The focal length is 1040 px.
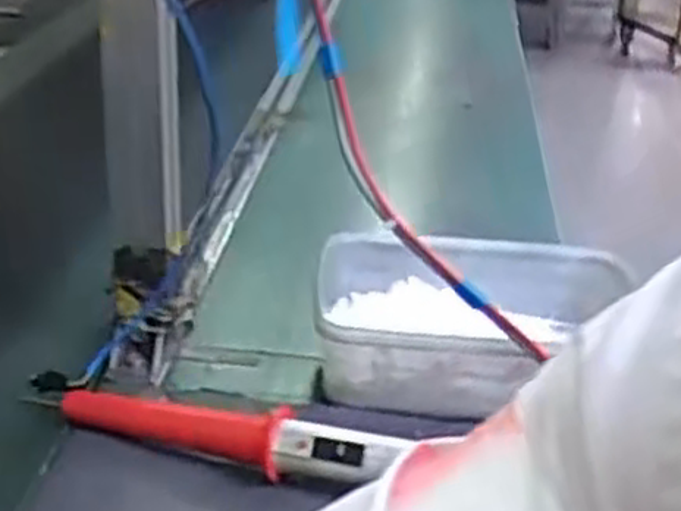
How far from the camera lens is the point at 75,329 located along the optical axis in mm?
770

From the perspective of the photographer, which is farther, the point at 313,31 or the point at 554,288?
the point at 313,31

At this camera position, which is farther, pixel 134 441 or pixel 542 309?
pixel 542 309

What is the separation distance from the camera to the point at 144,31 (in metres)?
0.755

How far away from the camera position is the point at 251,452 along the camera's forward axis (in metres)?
0.619

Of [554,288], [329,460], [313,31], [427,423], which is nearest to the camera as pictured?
[329,460]

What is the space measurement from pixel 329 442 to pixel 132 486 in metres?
0.119

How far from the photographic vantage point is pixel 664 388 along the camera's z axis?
219mm

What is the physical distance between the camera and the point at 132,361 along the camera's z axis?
715mm

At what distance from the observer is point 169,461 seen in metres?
0.624

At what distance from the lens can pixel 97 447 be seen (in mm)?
635

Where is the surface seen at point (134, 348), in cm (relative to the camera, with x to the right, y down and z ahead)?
(-14.4, 6.5, 71.6)

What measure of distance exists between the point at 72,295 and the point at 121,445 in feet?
0.548

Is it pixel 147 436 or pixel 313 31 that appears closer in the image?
pixel 147 436

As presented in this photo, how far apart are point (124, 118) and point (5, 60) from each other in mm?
784

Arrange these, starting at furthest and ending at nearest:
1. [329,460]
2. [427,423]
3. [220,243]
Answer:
[220,243], [427,423], [329,460]

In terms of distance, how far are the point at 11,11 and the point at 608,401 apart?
73.87 inches

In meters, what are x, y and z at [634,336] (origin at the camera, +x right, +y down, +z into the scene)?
(0.063, 0.018, 0.231)

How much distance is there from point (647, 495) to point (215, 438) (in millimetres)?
438

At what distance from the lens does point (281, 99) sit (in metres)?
1.305

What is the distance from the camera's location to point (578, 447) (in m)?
0.225

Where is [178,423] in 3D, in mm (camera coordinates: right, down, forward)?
(-100, 103, 630)

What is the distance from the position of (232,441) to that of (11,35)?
1.428 meters
